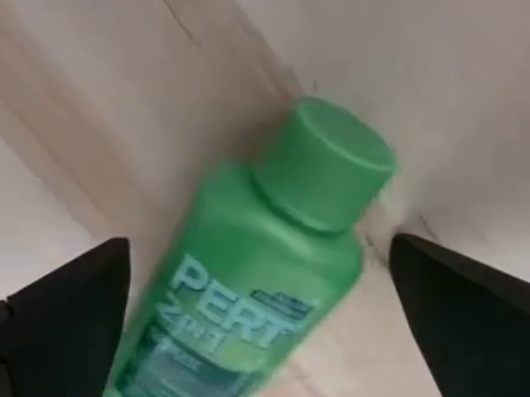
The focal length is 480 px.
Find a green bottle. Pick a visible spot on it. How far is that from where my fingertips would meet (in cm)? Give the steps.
Where the fingertips would meet: pixel (276, 262), depth ≈ 10.9 cm
Green bottle: pixel (240, 310), depth ≈ 8.8 cm
Ahead = object depth − fingertip depth = 8.8 − 10.9 = -2.1 cm
Right of the fingertips ≈ -0.9 cm
Down from the fingertips ≈ 0.5 cm
Distance = √(ahead² + right² + down²) = √((-2.1)² + (-0.9)² + 0.5²) = 2.3 cm
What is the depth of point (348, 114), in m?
0.086
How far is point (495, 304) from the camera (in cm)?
7.8
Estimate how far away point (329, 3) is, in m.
0.080
